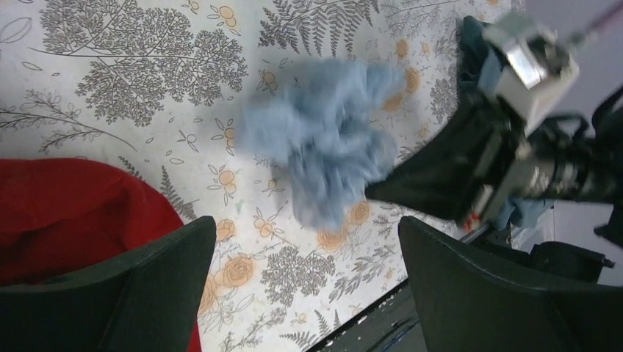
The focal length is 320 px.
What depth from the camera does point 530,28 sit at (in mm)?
193

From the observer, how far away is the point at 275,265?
0.29 metres

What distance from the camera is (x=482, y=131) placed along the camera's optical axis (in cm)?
22.2

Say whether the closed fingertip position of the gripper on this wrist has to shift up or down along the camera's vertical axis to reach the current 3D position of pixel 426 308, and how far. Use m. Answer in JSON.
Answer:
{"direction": "down", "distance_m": 0.028}

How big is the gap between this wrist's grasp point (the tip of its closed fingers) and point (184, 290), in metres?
0.06

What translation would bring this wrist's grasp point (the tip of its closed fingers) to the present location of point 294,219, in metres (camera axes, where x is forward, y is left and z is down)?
(0.151, 0.015, 0.019)

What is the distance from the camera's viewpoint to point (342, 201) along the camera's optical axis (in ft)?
0.83

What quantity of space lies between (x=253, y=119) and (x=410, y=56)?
244 mm

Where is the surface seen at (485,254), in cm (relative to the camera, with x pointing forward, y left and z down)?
(9.6, -5.3, 2.3)

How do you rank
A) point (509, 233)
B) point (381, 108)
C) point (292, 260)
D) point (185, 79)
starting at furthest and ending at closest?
point (509, 233) > point (381, 108) > point (292, 260) > point (185, 79)

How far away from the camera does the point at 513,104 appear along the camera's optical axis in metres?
0.22

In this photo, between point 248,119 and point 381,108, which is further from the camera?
point 381,108

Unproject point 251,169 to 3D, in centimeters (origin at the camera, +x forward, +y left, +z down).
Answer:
(27.1, 5.3, -0.8)

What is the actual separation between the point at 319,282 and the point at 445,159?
174 millimetres

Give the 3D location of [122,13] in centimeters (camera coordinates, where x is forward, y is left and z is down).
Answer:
(20.9, 12.8, -11.1)

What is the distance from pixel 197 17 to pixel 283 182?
15.0cm

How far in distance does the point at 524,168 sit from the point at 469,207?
0.05 meters

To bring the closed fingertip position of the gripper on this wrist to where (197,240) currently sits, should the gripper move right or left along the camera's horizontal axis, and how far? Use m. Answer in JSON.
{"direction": "left", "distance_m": 0.043}

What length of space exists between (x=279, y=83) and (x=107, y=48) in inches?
5.09

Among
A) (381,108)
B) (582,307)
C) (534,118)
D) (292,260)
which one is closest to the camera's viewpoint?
(582,307)

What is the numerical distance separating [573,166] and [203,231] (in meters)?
0.26

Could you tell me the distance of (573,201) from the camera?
249mm

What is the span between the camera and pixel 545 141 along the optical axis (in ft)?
0.78

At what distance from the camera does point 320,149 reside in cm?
25.0

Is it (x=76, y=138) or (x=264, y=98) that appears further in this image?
(x=264, y=98)

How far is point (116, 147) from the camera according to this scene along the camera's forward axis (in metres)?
0.21
